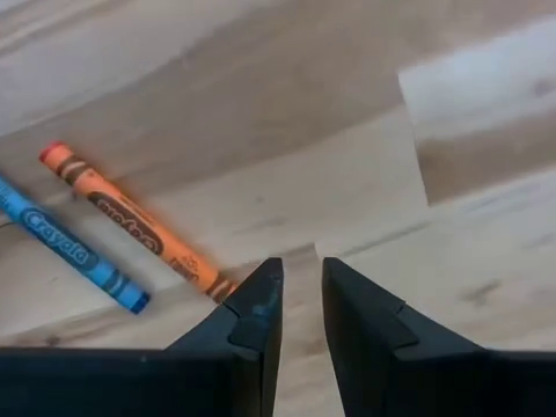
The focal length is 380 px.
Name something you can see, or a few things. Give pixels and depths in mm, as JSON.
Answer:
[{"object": "blue crayon", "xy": [26, 218], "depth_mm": 121}, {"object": "orange crayon", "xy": [130, 220], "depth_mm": 122}]

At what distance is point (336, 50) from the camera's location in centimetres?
11.0

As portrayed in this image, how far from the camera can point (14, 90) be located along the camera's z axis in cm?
11.4

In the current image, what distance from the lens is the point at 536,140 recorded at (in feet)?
0.383

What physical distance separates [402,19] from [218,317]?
0.096m

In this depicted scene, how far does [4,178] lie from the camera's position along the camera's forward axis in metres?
0.122

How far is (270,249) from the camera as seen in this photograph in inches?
5.05

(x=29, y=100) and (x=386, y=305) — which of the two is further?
(x=29, y=100)

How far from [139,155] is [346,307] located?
3.19 inches

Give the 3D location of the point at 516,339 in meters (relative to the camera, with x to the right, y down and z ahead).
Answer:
(0.087, 0.048, 0.137)

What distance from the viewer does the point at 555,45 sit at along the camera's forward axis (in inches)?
4.29

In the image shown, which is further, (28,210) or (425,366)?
(28,210)

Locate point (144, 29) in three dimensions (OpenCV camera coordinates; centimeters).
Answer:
(-3.9, -5.2, 10.9)

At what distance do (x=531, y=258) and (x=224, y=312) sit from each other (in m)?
0.112

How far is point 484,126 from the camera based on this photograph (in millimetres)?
116

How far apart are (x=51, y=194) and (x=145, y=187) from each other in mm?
32

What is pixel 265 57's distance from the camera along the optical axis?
0.363 feet
